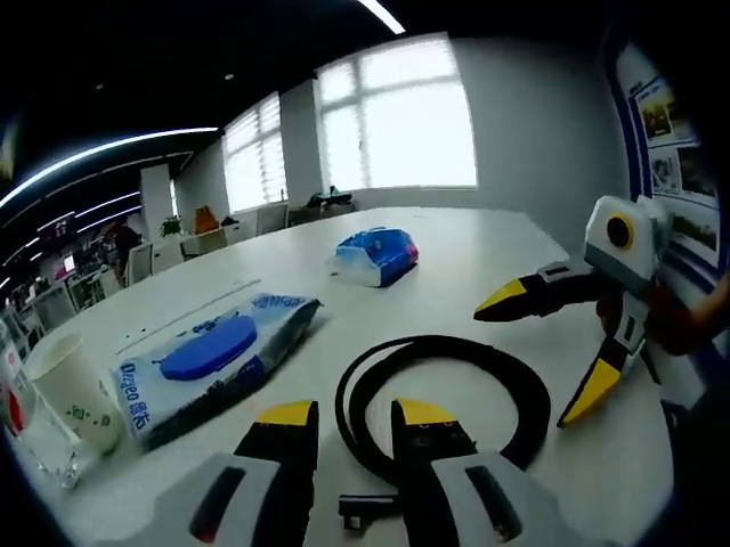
the point at (x=448, y=211) depth estimate:
4 ft.
the point at (x=331, y=112) depth estimate:
7 ft.
the point at (x=367, y=119) depth estimate:
7 ft.
the point at (x=361, y=173) depth estimate:
8 ft.
